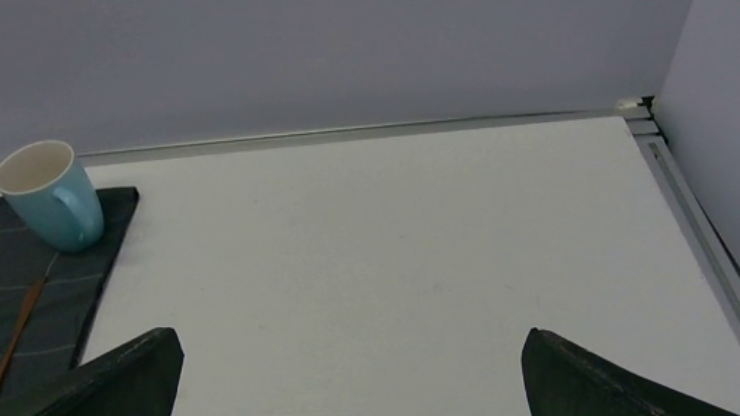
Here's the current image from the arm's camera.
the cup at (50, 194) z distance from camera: 56 centimeters
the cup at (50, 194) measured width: 8 centimeters
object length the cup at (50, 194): 12 centimeters
